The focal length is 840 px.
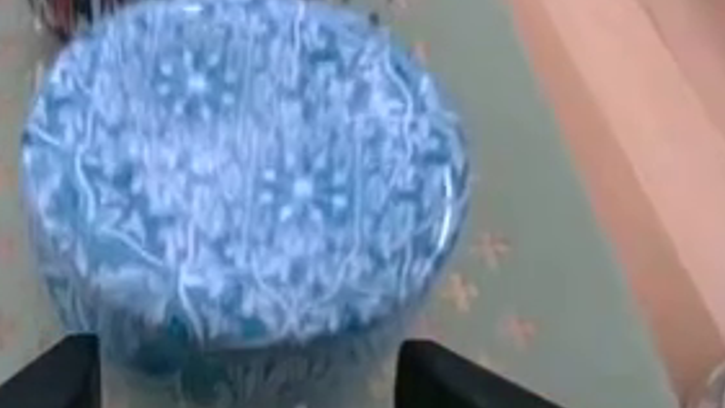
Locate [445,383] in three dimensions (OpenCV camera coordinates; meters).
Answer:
(0.008, 0.020, 0.094)

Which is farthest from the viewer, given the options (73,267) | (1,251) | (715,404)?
(715,404)

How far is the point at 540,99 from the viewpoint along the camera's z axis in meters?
0.186

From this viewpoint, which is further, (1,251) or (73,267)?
(1,251)

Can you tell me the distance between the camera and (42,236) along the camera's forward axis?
101mm

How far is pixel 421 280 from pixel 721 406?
7.79 inches

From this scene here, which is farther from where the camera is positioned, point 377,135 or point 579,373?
point 579,373

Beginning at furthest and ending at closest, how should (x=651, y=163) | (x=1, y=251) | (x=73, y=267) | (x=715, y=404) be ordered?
(x=651, y=163)
(x=715, y=404)
(x=1, y=251)
(x=73, y=267)

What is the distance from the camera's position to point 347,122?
0.391 ft

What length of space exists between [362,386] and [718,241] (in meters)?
0.258

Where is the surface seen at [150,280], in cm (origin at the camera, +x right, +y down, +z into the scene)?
(-2.5, 0.9, 9.8)

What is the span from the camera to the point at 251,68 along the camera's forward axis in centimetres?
12.1

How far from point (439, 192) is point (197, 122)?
3.4cm

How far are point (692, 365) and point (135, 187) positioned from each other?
27.2 centimetres

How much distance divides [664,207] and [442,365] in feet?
0.931

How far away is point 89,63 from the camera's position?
0.376 feet

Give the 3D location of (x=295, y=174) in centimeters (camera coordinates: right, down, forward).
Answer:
(-0.9, -0.4, 11.2)

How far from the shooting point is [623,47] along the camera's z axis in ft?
1.336

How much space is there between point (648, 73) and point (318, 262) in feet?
1.076

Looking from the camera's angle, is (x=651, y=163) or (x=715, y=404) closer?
(x=715, y=404)

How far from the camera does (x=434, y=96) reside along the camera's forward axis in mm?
125

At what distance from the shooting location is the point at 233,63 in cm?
12.0

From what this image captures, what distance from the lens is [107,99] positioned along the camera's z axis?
0.368 ft
